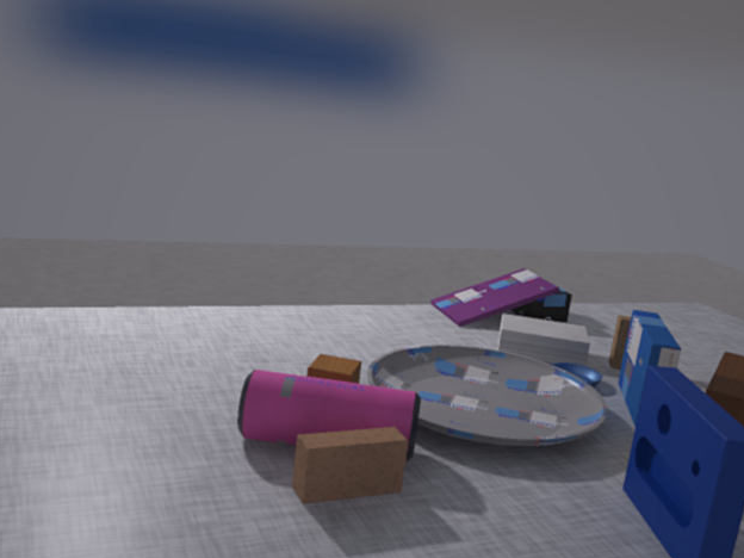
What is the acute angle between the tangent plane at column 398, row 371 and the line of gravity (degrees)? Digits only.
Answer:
65
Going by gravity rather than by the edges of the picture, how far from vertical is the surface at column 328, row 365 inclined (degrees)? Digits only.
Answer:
88
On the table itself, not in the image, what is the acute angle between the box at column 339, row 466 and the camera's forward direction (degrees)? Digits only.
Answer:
65
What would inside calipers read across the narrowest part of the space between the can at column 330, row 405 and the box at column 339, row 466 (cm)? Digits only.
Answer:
1.0
